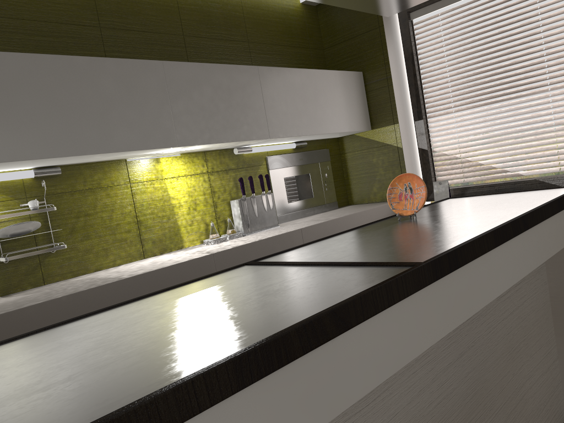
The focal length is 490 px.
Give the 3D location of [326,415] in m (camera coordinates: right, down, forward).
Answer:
(0.08, 0.37, 0.89)

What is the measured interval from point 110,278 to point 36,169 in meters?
0.63

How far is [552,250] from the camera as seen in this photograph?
1805 mm

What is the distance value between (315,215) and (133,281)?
66.6 inches

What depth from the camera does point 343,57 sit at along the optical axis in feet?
12.2

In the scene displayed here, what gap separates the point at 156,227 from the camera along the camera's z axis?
270 cm

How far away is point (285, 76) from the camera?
3.02 m

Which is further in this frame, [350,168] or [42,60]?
[350,168]

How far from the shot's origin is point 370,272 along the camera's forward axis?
1.18 metres

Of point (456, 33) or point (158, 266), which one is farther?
point (456, 33)

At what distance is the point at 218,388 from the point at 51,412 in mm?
228

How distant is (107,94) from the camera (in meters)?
2.20

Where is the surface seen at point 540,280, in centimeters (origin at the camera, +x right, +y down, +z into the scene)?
(120, 32, 227)

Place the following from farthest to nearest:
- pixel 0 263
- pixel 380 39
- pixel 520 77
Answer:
pixel 380 39 > pixel 520 77 > pixel 0 263

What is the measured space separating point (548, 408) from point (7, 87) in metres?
2.70

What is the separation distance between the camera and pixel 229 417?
0.74 m

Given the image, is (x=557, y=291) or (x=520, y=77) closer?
(x=557, y=291)

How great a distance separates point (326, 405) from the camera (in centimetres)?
89

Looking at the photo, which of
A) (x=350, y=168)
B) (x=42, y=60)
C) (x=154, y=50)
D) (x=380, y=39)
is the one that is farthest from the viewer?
(x=350, y=168)

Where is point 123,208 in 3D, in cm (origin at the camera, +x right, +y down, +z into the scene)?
(-83, -2, 258)

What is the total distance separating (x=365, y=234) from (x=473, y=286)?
557 mm

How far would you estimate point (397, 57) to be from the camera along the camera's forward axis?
11.6ft

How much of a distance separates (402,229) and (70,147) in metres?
1.41
